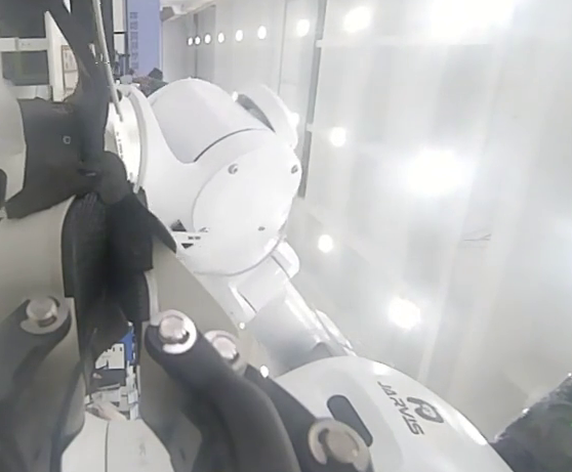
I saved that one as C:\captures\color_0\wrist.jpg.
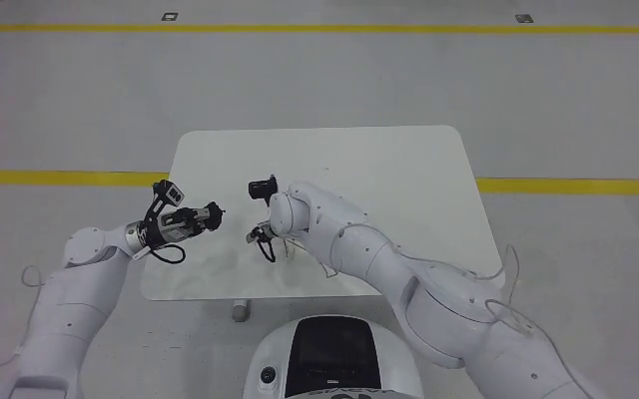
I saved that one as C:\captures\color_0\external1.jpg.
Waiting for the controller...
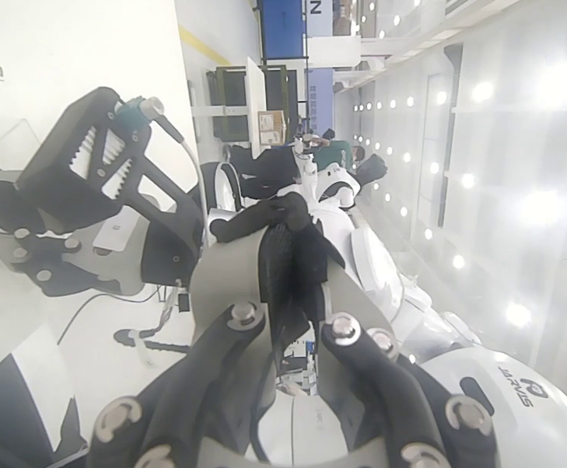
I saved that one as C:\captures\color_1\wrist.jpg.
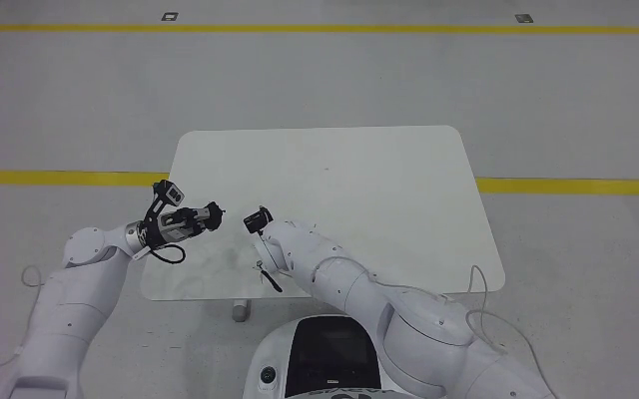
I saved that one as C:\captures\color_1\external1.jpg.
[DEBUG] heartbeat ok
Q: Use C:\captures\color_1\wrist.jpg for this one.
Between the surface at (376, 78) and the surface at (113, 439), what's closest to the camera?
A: The surface at (113, 439)
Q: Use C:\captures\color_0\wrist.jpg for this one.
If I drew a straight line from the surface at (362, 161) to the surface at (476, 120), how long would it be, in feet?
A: 4.1 feet
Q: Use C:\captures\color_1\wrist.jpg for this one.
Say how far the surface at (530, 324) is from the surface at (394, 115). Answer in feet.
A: 14.0 feet
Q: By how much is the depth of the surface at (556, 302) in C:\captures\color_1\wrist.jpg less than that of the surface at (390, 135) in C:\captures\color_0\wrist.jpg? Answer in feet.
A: 4.5 feet
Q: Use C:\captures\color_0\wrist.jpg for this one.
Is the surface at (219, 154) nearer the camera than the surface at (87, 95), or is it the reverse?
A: The surface at (87, 95)
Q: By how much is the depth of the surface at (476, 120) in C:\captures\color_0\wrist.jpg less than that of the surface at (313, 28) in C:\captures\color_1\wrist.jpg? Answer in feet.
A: 4.2 feet
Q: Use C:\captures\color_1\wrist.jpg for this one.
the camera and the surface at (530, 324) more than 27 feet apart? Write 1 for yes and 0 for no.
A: 0
